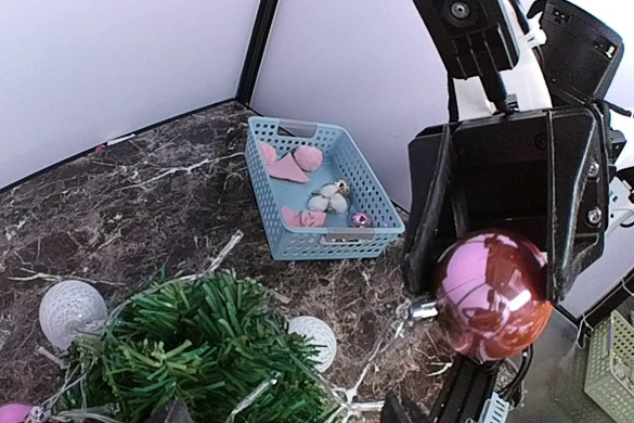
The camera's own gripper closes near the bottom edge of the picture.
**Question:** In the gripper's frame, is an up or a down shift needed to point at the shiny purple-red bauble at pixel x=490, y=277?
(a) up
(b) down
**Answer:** a

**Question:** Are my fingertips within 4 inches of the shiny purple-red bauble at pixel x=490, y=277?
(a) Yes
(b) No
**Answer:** a

